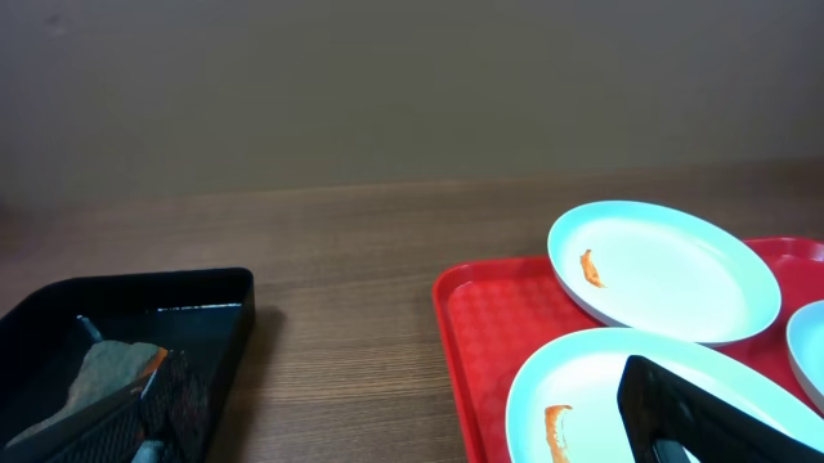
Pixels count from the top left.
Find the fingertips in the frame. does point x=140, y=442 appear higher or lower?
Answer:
lower
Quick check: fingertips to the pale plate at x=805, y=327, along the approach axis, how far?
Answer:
18.2 centimeters
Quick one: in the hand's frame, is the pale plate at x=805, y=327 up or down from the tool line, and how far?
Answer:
down: 13.1 centimeters
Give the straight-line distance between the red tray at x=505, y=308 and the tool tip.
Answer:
28.5 centimeters
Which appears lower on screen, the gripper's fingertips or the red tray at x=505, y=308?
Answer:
the gripper's fingertips
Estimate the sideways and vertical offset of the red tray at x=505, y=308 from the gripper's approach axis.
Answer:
right: 8.1 centimeters, down: 14.8 centimeters
